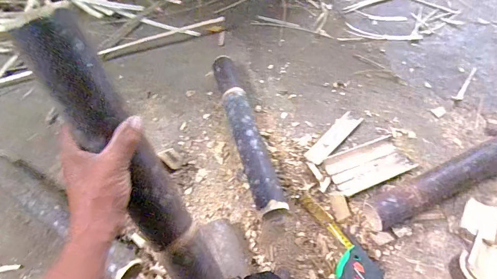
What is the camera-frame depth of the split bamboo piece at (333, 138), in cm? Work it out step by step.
Opposite edges: (352, 117), (309, 161)
Physical span across the line of sight: about 15.8 cm
Apparent span = sqrt((352 - 309)^2 + (161 - 117)^2) = 62 px
Focal length: about 320 px
Distance from the camera = focal length * physical span / apparent span = 320 * 15.8 / 62 = 81.5 cm
